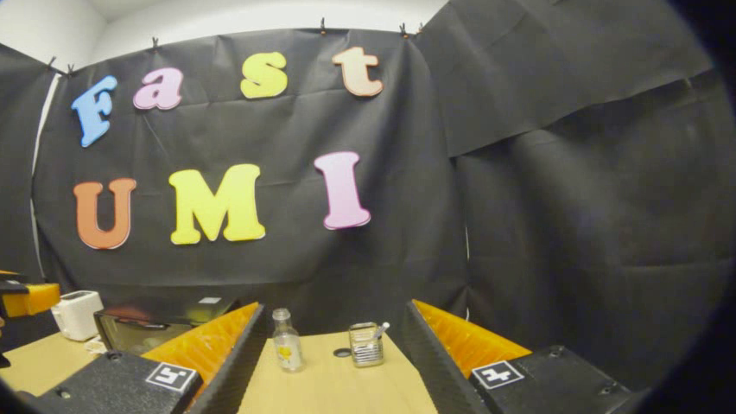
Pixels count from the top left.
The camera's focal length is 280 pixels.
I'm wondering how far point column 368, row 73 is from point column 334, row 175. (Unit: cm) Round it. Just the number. 53
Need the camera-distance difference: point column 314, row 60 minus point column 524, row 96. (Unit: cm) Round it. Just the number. 31
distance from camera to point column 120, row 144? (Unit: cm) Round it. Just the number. 75
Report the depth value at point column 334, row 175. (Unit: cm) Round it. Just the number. 99
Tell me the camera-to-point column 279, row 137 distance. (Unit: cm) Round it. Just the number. 96
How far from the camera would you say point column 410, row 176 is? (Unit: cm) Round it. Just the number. 106
